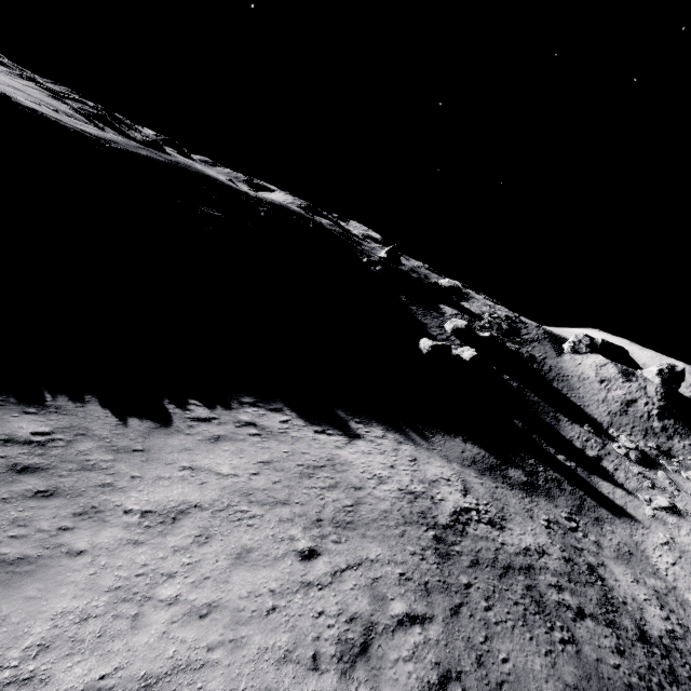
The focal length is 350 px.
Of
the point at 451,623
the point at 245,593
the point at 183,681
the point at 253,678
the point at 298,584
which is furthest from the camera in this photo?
the point at 451,623

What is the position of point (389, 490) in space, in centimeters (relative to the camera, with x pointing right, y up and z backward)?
(197, -655, -1559)

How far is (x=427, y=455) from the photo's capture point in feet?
69.2

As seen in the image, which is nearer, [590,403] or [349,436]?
[349,436]

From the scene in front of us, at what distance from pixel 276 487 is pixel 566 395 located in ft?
117

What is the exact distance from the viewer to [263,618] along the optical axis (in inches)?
331

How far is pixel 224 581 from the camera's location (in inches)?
347

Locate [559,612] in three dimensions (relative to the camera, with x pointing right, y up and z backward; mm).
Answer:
(8428, -10508, -13586)

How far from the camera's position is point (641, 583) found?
19750mm

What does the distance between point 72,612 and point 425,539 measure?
36.6ft

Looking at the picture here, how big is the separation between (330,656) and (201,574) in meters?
3.72

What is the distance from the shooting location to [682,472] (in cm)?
3072

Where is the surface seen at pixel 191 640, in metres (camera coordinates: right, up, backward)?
(-3.30, -6.34, -7.42)

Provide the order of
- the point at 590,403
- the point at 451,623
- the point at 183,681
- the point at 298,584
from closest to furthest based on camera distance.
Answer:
the point at 183,681, the point at 298,584, the point at 451,623, the point at 590,403

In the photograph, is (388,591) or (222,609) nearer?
(222,609)

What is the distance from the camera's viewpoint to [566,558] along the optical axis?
1789 cm

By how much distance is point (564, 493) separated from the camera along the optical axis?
2530cm

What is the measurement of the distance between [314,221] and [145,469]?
44.5 m

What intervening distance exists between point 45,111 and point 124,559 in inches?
1613

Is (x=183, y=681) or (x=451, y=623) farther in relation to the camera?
(x=451, y=623)

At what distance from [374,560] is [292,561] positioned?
296 centimetres

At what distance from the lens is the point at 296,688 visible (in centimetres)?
743

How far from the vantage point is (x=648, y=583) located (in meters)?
20.1
